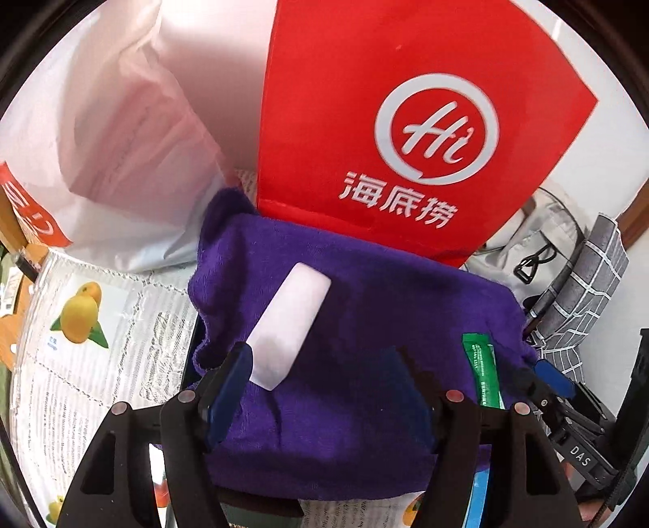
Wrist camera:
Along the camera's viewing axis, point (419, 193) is 17.0 cm out.
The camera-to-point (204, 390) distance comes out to 7.4 cm.
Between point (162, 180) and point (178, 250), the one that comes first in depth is point (162, 180).
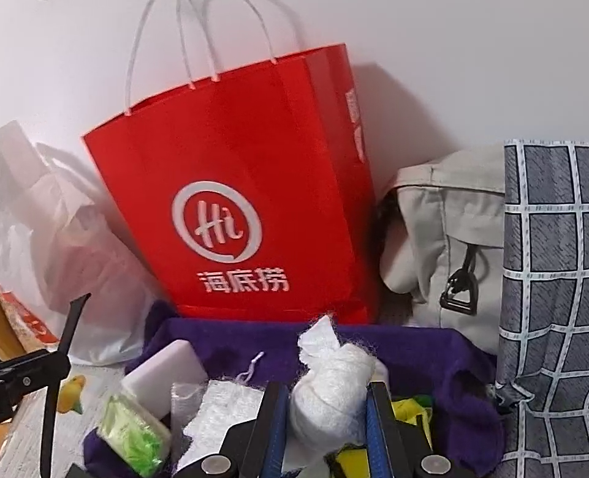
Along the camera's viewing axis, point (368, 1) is 29.9 cm out.
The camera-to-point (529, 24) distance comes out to 26.1 cm.
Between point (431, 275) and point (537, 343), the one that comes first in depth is point (537, 343).
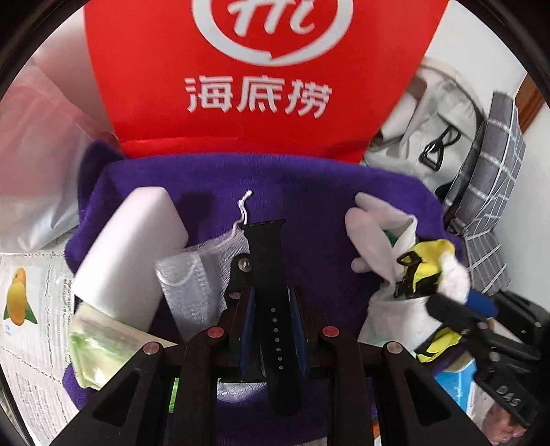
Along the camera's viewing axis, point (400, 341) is 12.5 cm out.
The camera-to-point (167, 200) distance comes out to 11.5 cm.
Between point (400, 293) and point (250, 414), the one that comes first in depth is point (250, 414).
